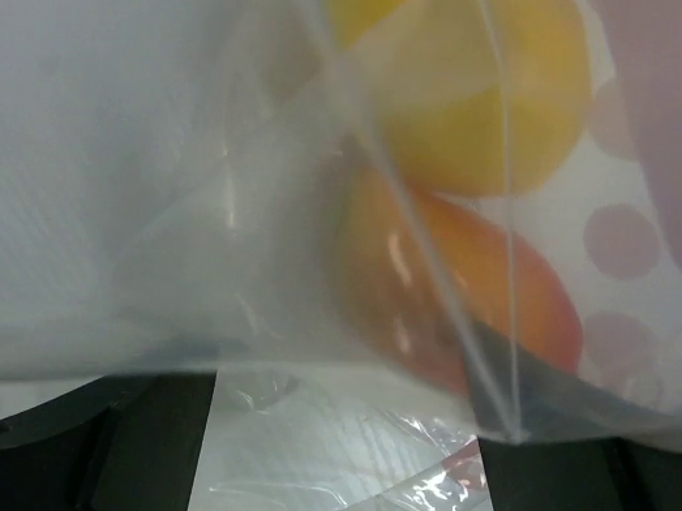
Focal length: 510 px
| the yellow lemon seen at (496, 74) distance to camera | 163mm |
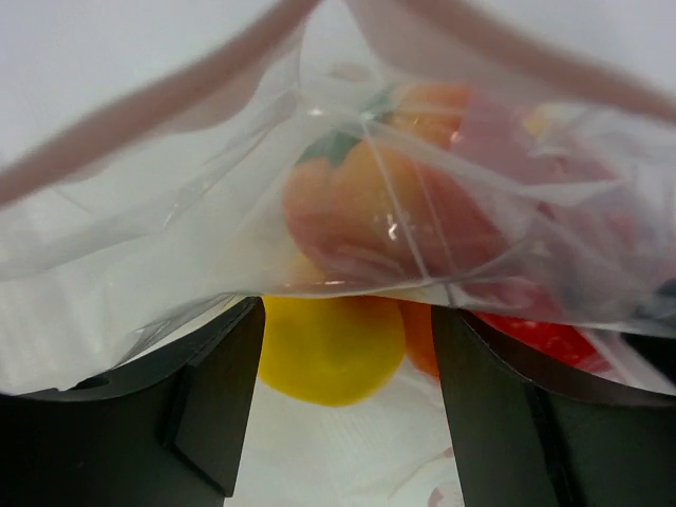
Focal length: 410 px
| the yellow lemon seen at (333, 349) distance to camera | 159mm |
